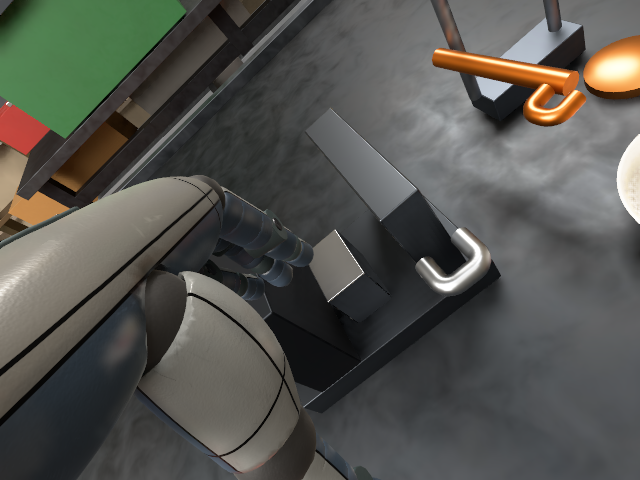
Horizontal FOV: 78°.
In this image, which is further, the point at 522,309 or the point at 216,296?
the point at 522,309

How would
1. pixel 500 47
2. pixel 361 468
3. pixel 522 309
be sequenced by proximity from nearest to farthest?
pixel 361 468
pixel 522 309
pixel 500 47

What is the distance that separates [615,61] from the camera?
0.47m

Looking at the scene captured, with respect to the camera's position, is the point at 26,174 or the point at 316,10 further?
the point at 26,174

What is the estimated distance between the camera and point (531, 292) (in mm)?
418

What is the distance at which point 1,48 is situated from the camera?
1.64 meters

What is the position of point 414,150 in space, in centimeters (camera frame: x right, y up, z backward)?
(14.7, 13.9, -61.5)

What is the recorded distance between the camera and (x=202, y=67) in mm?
2086

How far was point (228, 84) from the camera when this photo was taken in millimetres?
1086

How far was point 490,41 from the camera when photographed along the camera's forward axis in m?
0.64

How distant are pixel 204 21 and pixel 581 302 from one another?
243.9 centimetres

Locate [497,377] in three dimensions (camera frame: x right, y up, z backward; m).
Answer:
(0.178, -0.138, -0.397)

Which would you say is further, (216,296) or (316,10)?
(316,10)

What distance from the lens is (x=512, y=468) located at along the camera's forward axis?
1.164 ft

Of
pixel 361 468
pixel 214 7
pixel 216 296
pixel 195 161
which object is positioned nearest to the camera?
pixel 216 296

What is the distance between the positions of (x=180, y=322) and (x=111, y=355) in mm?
17

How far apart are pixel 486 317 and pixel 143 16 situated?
195.5cm

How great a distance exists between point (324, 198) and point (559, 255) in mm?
368

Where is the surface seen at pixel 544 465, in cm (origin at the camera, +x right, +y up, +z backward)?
(19.5, -19.6, -34.3)

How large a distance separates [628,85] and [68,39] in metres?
2.02

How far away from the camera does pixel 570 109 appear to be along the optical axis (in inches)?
13.55

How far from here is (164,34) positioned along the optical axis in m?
1.82

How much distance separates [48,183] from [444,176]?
2.28 m
